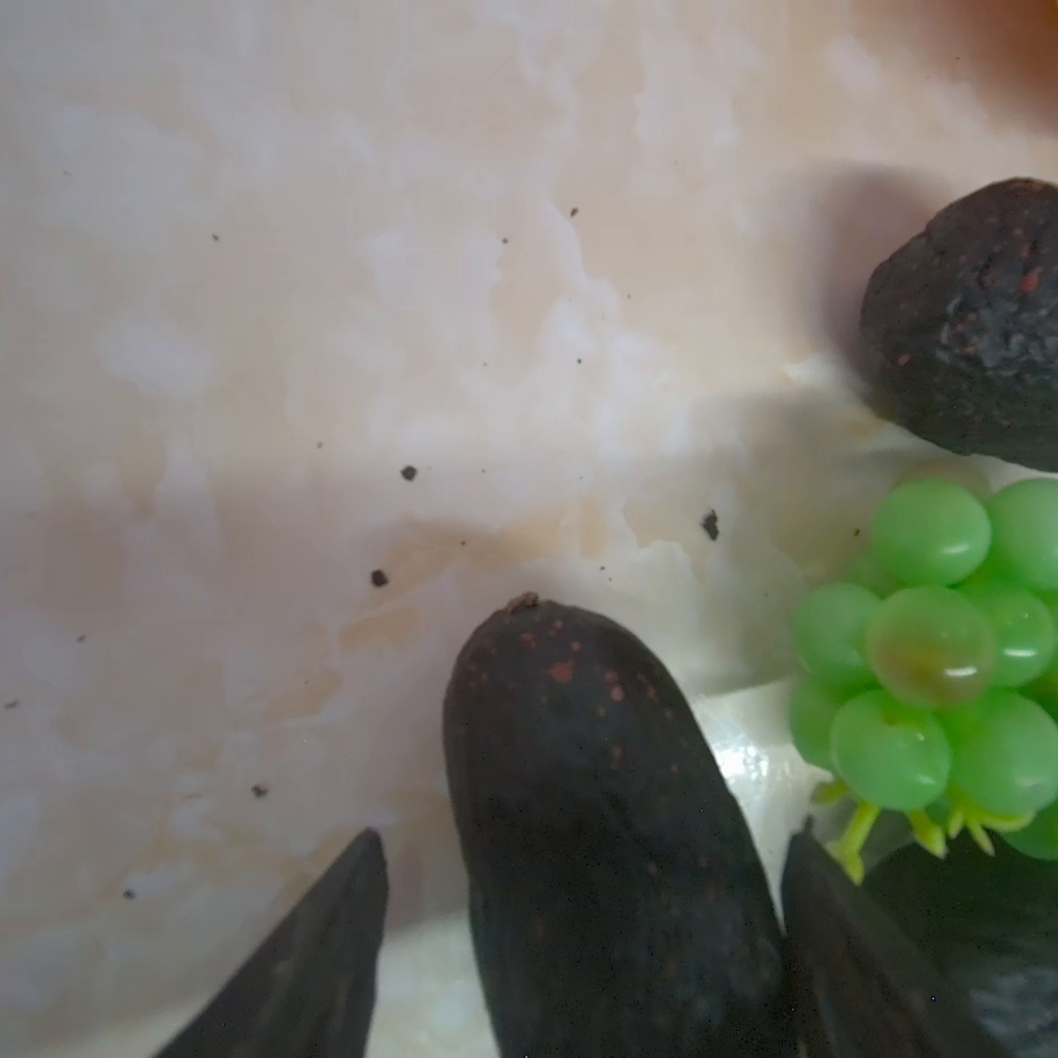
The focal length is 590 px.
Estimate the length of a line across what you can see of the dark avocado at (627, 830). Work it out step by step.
Real span ≈ 4.2 cm
Endpoints: (463, 856), (741, 813)
Apparent span = sqrt((741 - 463)^2 + (856 - 813)^2) = 281 px
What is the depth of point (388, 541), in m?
0.117
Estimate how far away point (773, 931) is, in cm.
8.3
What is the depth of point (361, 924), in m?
0.083
